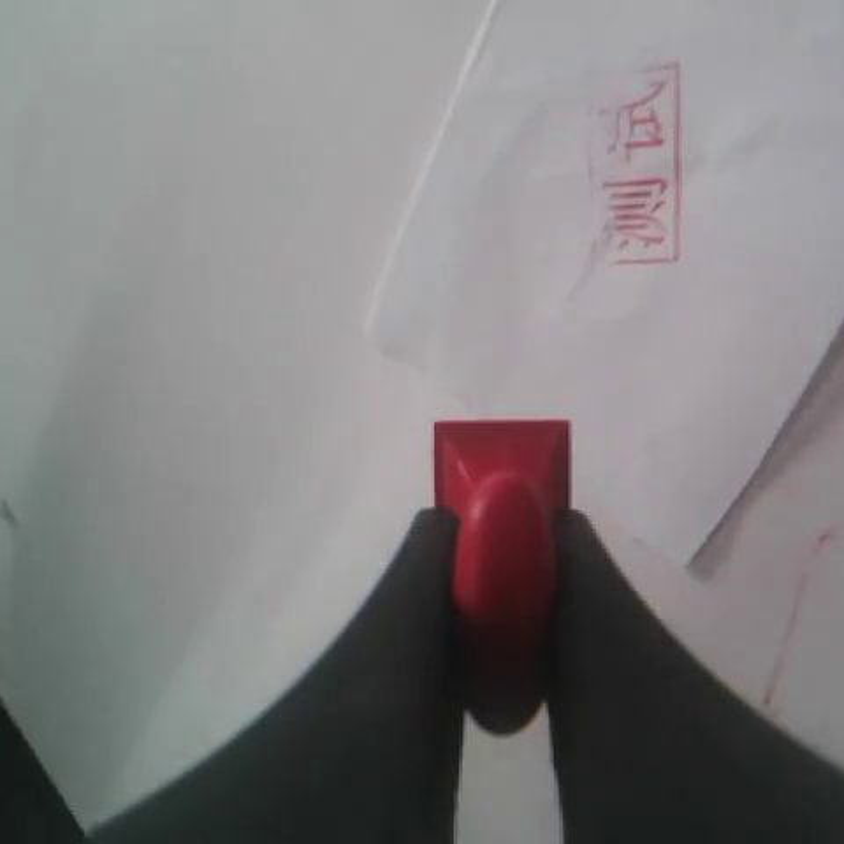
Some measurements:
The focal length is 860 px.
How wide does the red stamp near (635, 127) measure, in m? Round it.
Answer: 0.02 m
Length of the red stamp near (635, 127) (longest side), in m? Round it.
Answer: 0.04 m
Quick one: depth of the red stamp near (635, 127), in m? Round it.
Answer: 0.18 m
